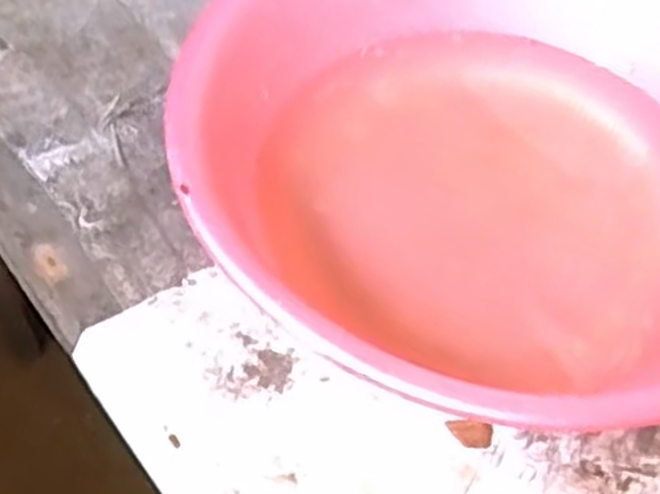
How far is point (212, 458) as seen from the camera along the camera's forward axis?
537 millimetres

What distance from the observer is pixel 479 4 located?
70.7 cm

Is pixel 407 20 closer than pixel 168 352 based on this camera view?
No

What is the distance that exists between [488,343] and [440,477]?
0.10 metres

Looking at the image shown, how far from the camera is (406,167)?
66.9 centimetres

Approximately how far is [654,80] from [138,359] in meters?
0.43

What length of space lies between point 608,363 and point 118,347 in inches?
12.67

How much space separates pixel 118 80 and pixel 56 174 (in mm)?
106

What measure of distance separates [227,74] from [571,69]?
10.79 inches

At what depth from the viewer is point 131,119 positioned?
0.70 metres

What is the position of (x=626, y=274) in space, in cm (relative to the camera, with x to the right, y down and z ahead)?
(20.8, 2.1, 61.7)

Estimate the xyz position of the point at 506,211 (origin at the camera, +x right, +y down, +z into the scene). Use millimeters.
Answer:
(131, -25, 659)

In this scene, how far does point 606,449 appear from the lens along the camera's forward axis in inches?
21.85

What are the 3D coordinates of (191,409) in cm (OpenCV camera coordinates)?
(-8.9, 10.5, 55.6)

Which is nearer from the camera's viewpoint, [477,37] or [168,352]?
[168,352]

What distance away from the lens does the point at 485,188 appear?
66.9cm

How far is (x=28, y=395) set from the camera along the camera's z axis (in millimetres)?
1205

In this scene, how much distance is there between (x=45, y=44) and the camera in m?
0.74

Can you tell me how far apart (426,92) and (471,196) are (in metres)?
0.10

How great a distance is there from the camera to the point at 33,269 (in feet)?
2.04
